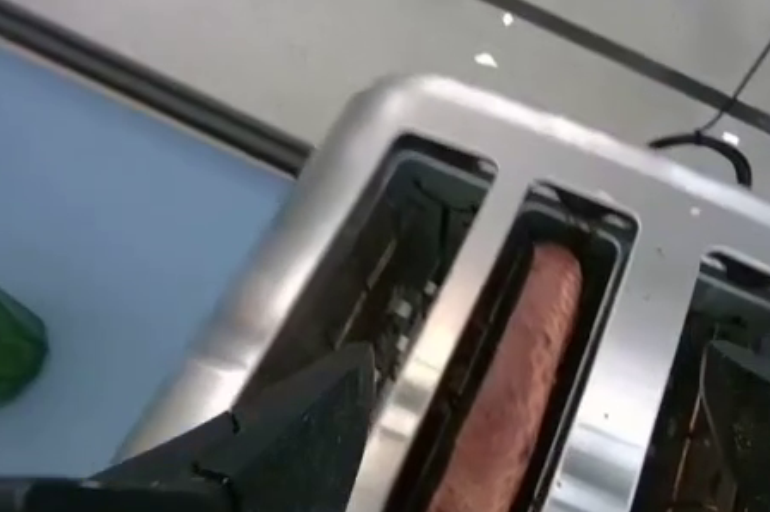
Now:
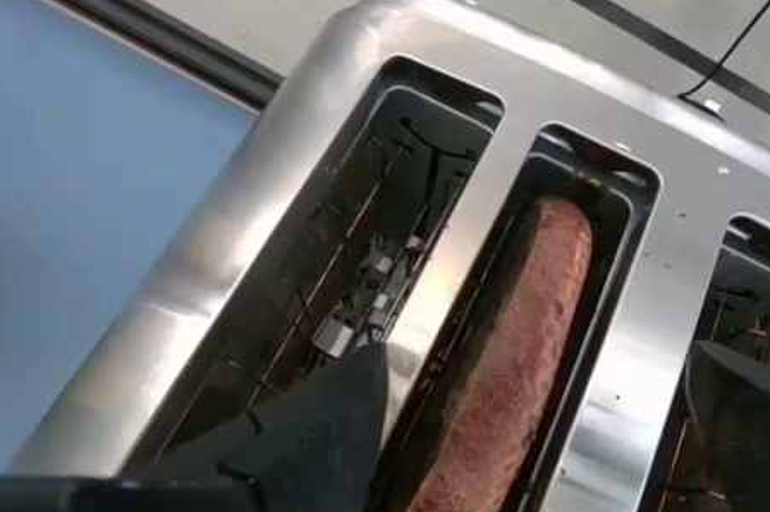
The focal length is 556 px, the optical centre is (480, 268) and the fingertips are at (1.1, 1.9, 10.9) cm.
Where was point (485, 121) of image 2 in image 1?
[484, 179]
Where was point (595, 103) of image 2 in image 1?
[579, 159]
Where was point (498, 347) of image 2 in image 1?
[495, 374]
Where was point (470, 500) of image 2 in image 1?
[476, 509]
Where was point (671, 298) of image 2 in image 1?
[651, 326]
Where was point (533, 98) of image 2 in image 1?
[523, 158]
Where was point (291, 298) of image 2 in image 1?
[321, 344]
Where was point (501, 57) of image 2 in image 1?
[494, 125]
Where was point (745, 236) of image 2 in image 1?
[723, 268]
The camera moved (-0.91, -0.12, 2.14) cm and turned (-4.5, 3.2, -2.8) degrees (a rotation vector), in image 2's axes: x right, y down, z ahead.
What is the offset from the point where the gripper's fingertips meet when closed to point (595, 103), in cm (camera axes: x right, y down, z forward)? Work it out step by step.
In image 1: (579, 159)
Lens distortion: small
Corrected for the turn = (579, 159) rotated by (4.5, -3.2, 2.8) degrees = (555, 118)
Disparity in x = 555 - 595 = -40 px
Pixels from centre = 555 - 480 = 75 px
Depth = (focal length * move right - pixels from centre * move ahead) / disparity = (556 * (-0.91) - 75 * 2.14) / (-40) = (-505.96 - 160.5) / (-40) = -666.46 / (-40) = 16.7 cm
Right of the camera = (x - centre x) * depth / focal length = (595 - 480) * 16.7 / 556 = 3.5 cm
Down from the camera = (y - centre y) * depth / focal length = (103 - 268) * 16.7 / 556 = -5.0 cm
Offset = (right, down, depth) - fingertips = (3.5, -5.0, 16.7) - (1.1, 1.9, 10.9) = (2.4, -6.9, 5.8) cm
Between the fingers? no
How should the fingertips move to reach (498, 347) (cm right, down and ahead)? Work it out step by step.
In image 1: (495, 374)
Lens distortion: small
Corrected for the turn = (495, 374) rotated by (4.5, -3.2, 2.8) degrees = (460, 329)
Disparity in x = 460 - 498 = -38 px
Pixels from centre = 460 - 480 = -20 px
Depth = (focal length * move right - pixels from centre * move ahead) / disparity = (556 * (-0.91) - (-20) * 2.14) / (-38) = (-505.96 - (-42.8)) / (-38) = -463.16 / (-38) = 12.2 cm
Right of the camera = (x - centre x) * depth / focal length = (498 - 480) * 12.2 / 556 = 0.4 cm
Down from the camera = (y - centre y) * depth / focal length = (347 - 268) * 12.2 / 556 = 1.7 cm
Offset = (right, down, depth) - fingertips = (0.4, 1.7, 12.2) - (1.1, 1.9, 10.9) = (-0.7, -0.2, 1.3) cm
Between the fingers? maybe
